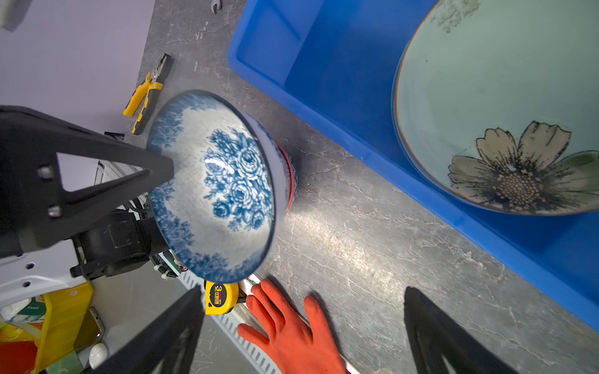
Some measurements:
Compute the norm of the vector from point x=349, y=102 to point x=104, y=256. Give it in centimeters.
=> Measured point to point, point x=349, y=102 and point x=104, y=256 are 36.7 cm apart.
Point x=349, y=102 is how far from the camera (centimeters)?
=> Seen from the camera, point x=349, y=102 lies at a depth of 26.1 cm.
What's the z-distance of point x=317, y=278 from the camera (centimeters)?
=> Looking through the camera, point x=317, y=278 is about 29.8 cm away.
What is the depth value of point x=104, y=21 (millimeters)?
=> The camera is separated from point x=104, y=21 by 411 mm.
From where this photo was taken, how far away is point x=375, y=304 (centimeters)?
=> Point x=375, y=304 has a depth from the camera of 26.6 cm.
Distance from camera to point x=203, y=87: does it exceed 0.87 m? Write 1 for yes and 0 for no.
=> 0
